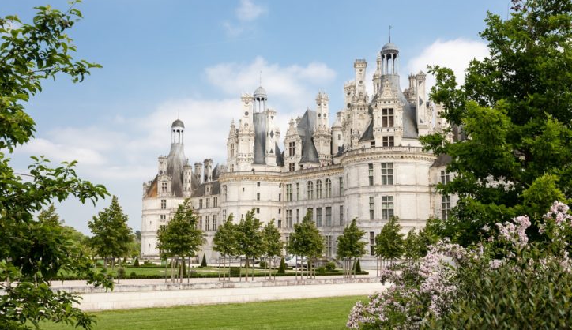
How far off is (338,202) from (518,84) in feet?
158

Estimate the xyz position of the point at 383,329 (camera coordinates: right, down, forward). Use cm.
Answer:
(179, 302, 962)

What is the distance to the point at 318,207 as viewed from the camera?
66.9m

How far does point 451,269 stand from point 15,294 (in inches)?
292

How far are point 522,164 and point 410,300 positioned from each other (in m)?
7.81

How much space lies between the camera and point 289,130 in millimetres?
71796

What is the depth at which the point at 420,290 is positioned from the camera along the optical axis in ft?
29.9

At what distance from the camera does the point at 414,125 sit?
5669cm

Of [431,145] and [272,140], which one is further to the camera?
[272,140]

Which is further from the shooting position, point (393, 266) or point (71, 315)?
point (393, 266)

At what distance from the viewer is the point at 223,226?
172ft

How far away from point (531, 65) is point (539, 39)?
0.95 m

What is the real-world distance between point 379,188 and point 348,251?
11.0 meters

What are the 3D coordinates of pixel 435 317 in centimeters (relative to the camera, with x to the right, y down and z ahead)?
(222, 226, 776)

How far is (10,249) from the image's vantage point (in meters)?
6.16

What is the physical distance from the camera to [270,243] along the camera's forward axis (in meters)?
48.8

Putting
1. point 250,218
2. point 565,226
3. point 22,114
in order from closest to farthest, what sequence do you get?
point 22,114, point 565,226, point 250,218

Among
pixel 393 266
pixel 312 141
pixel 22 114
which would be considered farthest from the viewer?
pixel 312 141

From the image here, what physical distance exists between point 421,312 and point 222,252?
4364 cm

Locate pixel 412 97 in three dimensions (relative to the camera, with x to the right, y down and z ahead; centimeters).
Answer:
(1522, -816, 6357)

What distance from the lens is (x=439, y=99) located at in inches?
660

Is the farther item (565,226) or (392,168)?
(392,168)

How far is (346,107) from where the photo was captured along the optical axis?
2703 inches
